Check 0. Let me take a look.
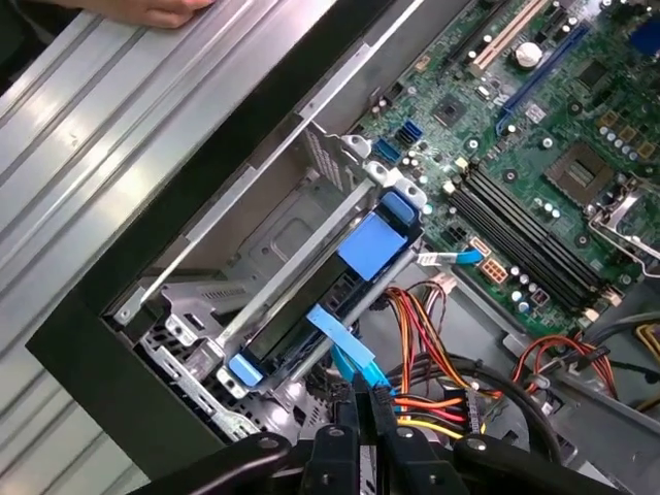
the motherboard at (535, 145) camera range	329 mm.
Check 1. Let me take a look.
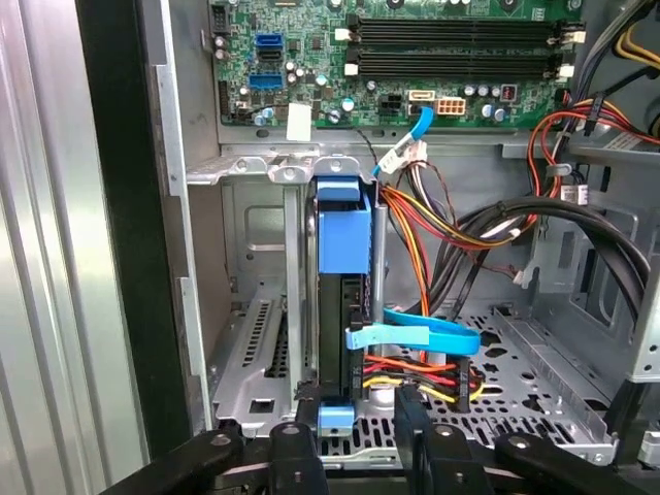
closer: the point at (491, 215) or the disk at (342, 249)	The disk at (342, 249).
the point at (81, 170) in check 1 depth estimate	314 mm.
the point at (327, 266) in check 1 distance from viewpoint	171 mm.
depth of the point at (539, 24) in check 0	330 mm.
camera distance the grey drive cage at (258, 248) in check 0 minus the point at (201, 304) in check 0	121 mm.
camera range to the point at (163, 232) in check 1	149 mm.
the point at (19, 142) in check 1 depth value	306 mm.
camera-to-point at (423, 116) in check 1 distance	250 mm.
